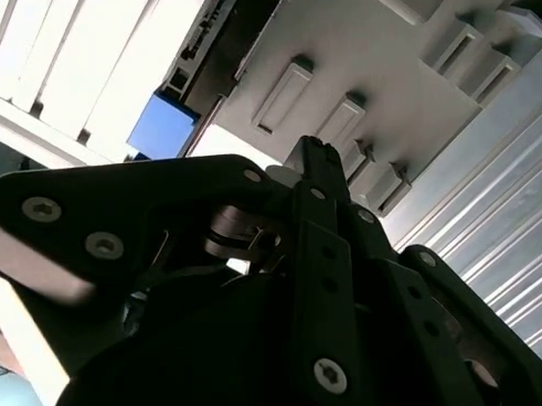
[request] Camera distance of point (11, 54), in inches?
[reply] 12.7in, roughly.
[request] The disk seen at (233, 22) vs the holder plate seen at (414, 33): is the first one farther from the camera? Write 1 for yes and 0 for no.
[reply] 0
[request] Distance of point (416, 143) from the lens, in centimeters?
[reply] Roughly 34.1cm.
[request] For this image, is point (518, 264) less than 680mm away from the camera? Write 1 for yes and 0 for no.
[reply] 1
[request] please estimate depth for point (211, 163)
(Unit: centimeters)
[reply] 11.2cm.
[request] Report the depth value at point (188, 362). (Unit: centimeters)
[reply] Point (188, 362) sits about 6.6cm away.
